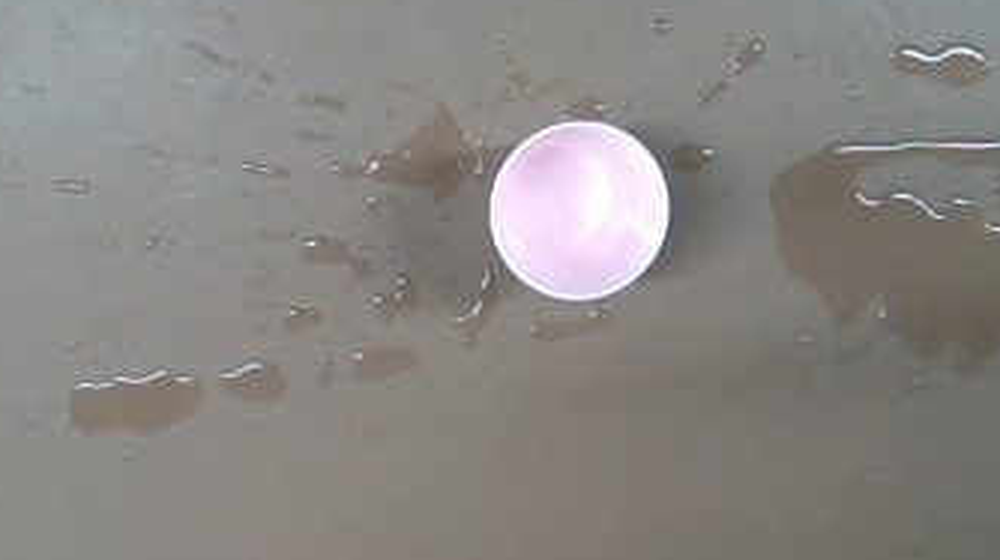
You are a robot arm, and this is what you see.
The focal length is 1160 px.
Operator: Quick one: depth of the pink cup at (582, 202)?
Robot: approximately 51.8 centimetres
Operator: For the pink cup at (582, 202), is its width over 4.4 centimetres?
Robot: yes
